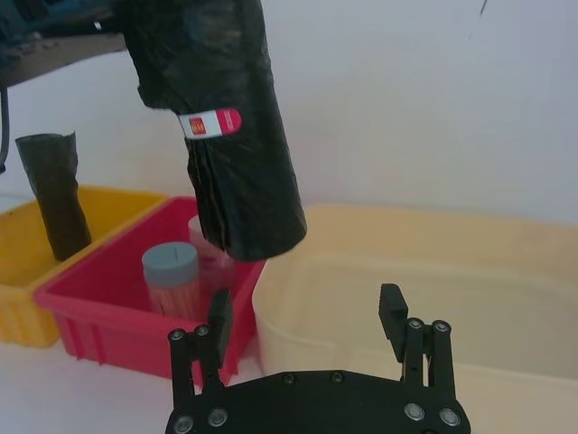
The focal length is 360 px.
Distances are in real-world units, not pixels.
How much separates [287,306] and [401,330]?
26.4 cm

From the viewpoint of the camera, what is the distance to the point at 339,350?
23.2 centimetres

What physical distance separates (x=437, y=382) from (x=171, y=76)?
0.148m

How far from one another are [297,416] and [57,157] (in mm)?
435

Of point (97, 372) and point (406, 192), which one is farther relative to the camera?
point (406, 192)

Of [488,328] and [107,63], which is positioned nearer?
[488,328]

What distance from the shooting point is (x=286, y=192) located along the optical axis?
0.543 ft

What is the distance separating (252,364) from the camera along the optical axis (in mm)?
324

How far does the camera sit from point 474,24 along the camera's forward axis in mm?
419

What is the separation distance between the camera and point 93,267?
35.4 centimetres

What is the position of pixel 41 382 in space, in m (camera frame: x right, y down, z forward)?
(-0.211, 0.142, 0.300)

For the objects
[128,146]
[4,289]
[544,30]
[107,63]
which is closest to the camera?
[4,289]

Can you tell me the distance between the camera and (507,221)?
44.5 centimetres

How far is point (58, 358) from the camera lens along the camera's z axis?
325 millimetres

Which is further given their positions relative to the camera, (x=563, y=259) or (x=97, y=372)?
(x=563, y=259)

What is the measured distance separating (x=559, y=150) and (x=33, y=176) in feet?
2.122

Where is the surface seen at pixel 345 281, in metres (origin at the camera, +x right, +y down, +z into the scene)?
(0.071, 0.082, 0.449)

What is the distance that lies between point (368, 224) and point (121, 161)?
41.0 centimetres

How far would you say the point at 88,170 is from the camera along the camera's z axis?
0.607 meters

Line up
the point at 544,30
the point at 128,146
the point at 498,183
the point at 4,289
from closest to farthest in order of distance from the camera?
1. the point at 4,289
2. the point at 544,30
3. the point at 498,183
4. the point at 128,146

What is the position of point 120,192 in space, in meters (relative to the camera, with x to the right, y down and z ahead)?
(-0.246, -0.035, 0.516)

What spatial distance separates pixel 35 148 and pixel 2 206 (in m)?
0.332

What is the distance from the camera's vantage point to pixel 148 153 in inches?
22.33
